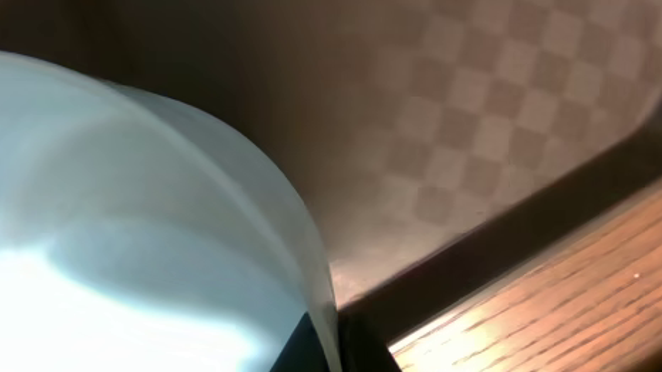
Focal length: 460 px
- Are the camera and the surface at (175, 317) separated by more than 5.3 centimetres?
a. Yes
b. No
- a.
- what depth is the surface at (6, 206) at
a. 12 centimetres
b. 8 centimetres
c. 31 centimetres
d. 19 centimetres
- a.
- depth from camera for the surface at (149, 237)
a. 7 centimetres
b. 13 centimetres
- b.
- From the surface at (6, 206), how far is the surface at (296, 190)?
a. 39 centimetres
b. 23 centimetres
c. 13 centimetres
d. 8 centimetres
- d.
